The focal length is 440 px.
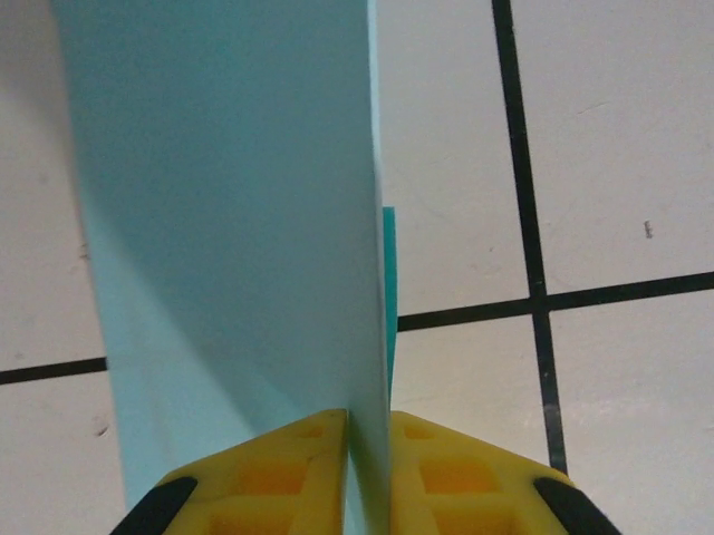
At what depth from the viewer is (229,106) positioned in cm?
10.3

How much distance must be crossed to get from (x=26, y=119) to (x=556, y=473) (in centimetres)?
13.8

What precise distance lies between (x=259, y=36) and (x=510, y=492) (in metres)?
0.102

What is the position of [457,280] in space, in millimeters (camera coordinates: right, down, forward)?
(24, 2, 103)

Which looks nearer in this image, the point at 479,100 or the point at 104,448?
the point at 479,100

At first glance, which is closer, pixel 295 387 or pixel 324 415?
pixel 324 415

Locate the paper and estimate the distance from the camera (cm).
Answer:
(223, 223), 10.7 cm

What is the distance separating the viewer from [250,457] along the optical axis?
0.071 meters

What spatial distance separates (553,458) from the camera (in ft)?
0.351

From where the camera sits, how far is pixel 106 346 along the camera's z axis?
0.381ft

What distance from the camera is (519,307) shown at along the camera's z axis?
102 millimetres

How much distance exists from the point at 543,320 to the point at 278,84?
0.269 feet

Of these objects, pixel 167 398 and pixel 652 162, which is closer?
pixel 652 162

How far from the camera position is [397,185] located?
0.101m

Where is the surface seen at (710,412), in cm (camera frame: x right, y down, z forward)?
(8.2, 3.3, 10.1)

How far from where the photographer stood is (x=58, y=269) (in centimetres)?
11.4

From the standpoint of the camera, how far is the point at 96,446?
0.121m

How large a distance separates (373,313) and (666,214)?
0.224 feet
